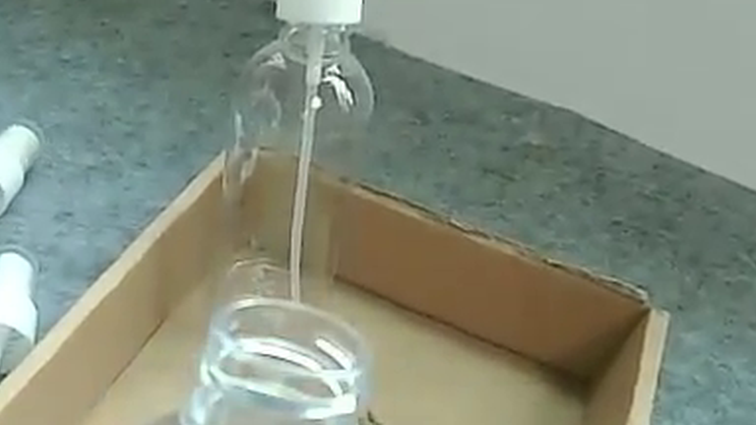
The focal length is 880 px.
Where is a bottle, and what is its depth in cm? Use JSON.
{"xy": [304, 91], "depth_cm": 24.7}
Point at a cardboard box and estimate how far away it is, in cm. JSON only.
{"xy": [518, 359], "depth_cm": 31.1}
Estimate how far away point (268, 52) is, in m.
0.249
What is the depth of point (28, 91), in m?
0.388
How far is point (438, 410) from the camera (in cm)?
29.1
